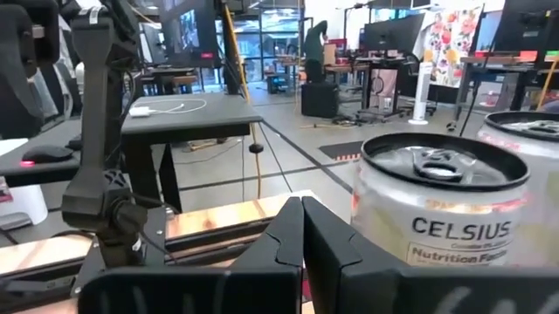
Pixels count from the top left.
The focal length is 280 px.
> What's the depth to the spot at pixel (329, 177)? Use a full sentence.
Measured from the camera, the spot at pixel (329, 177) is 2.68 m away.
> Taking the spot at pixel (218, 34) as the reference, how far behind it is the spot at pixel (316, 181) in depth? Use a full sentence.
Measured from the camera, the spot at pixel (316, 181) sits behind the spot at pixel (218, 34) by 1.85 m.
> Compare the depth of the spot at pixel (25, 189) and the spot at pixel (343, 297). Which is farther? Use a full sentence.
In this photo, of the spot at pixel (25, 189) and the spot at pixel (343, 297), the more distant one is the spot at pixel (25, 189).
